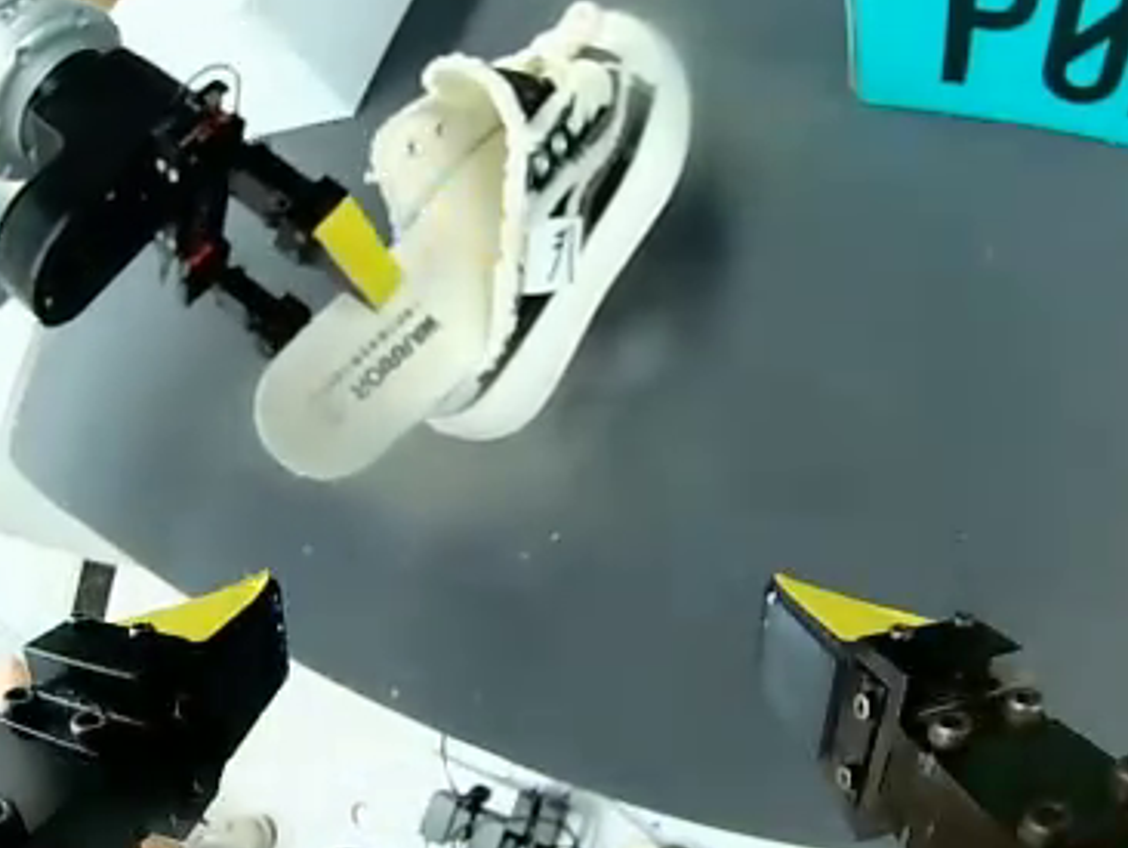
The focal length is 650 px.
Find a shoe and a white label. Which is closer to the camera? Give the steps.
Shoe: at (528, 171), depth: about 26.4 cm
White label: at (556, 245), depth: about 29.4 cm
Comparison: 26.4 < 29.4
Answer: shoe
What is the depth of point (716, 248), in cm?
31.9
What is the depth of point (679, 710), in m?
0.243
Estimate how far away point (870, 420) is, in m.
0.258
